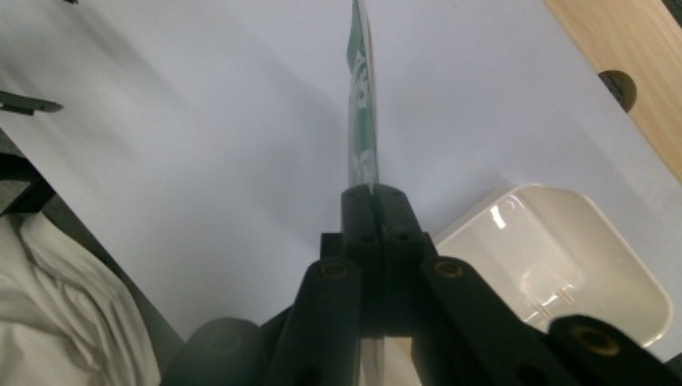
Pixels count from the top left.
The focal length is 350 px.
What's the z-distance of the spot at pixel (x=139, y=266) from the camera, in inches?

About 15.2 inches.

Estimate depth: the spot at pixel (x=394, y=148). Answer in inches.

About 13.6 inches.

Estimate, in the real 3D scene, the distance from the spot at pixel (x=143, y=47) to the spot at pixel (x=58, y=92). Answer in inches.

About 4.2 inches.

depth of the spot at pixel (x=143, y=47)
Answer in inches.

About 13.8 inches.

